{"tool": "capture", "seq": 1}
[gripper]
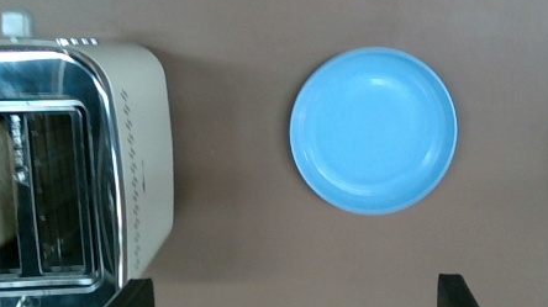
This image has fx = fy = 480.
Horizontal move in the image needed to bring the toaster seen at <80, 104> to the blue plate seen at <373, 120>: right.
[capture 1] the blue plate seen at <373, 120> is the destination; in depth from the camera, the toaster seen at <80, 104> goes farther
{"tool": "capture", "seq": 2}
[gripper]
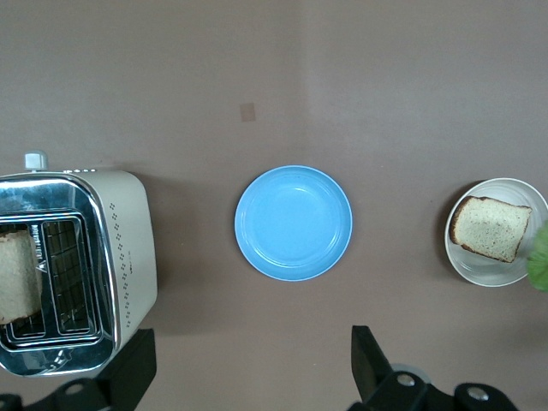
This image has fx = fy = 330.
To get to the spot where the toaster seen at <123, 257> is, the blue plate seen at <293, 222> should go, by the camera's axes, 229 millimetres left, 40 millimetres down and 148 millimetres back.
